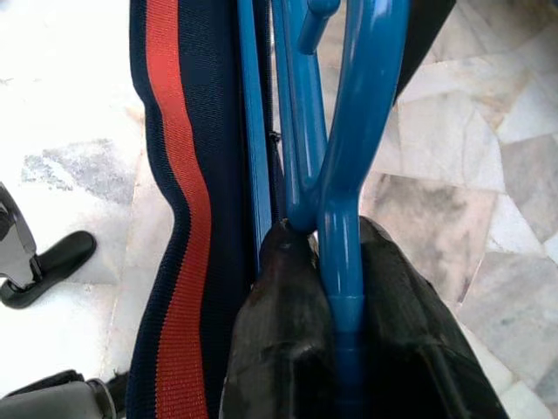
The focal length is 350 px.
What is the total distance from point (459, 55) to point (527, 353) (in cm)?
88.6

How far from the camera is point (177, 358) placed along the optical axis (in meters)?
0.09

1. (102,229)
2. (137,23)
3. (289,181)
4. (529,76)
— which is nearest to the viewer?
(289,181)

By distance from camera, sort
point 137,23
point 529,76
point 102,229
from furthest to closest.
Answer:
1. point 529,76
2. point 102,229
3. point 137,23

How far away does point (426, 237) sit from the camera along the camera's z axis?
920 millimetres

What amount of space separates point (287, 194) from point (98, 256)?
783 mm

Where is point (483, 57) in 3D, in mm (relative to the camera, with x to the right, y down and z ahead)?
(660, -482, 1162)

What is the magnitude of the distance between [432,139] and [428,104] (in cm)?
11.7

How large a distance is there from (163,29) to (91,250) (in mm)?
729

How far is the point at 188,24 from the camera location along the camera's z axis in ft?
0.45

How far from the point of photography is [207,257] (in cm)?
10.2

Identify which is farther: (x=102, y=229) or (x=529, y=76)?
(x=529, y=76)

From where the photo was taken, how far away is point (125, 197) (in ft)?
2.65

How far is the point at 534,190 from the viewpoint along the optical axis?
40.17 inches

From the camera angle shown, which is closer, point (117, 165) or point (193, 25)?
point (193, 25)

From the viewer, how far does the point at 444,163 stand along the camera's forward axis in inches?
39.40

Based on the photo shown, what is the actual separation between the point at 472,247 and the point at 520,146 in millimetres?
382

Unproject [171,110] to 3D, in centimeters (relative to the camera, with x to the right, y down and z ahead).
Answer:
(-3.8, -3.3, 12.2)

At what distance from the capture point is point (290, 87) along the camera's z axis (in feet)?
0.32

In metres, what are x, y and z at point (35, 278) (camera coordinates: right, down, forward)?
(-0.455, 0.135, 0.658)

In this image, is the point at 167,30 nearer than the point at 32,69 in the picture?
Yes

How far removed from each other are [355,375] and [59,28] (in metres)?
1.17

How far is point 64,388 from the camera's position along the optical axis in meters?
0.38
